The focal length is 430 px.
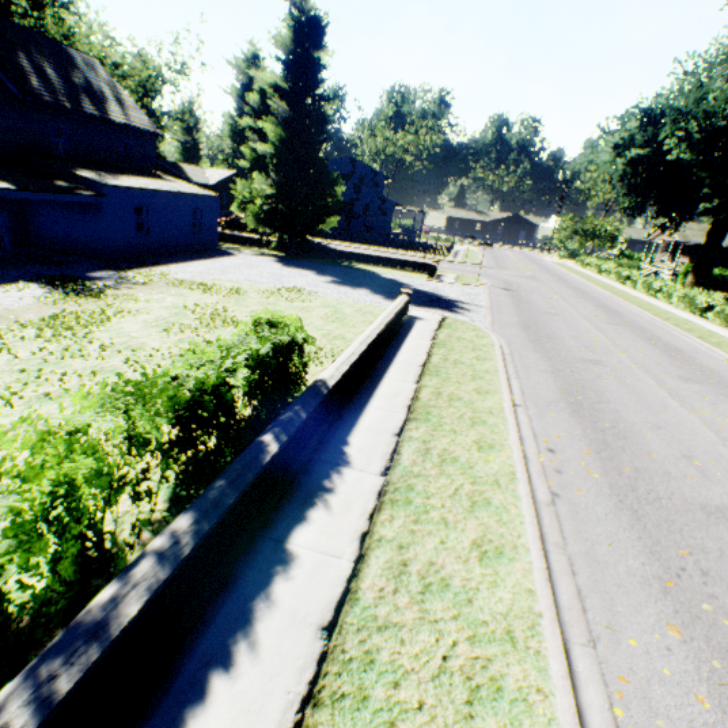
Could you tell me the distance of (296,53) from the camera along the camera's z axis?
2638 centimetres

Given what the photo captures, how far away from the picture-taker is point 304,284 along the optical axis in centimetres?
2091

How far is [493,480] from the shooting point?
6.82m

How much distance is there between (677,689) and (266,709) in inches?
146

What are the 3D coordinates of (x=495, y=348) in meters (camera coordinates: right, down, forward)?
(4.15, -0.52, 14.04)

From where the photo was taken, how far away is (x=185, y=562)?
12.6 ft

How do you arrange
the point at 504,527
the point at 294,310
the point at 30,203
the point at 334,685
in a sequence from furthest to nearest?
the point at 30,203
the point at 294,310
the point at 504,527
the point at 334,685

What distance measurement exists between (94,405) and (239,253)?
86.2ft

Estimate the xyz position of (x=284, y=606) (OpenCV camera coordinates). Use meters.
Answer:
(-0.78, 2.33, 4.21)

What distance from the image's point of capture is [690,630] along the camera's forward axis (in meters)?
4.82

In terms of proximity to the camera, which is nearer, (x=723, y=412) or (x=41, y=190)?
(x=723, y=412)

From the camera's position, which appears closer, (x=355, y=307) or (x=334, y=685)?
(x=334, y=685)

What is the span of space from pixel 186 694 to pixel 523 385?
9994mm

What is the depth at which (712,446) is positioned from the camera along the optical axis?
940 cm

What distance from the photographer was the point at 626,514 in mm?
6671

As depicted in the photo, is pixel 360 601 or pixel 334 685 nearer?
pixel 334 685

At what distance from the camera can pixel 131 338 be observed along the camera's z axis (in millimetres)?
10769

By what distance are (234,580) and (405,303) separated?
13015 millimetres

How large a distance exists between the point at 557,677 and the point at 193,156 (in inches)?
3251

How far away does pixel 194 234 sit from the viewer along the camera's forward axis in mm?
27211

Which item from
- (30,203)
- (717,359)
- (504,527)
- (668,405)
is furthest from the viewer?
(30,203)

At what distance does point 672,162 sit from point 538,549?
40106mm

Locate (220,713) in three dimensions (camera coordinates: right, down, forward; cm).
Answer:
(-109, 263, 328)
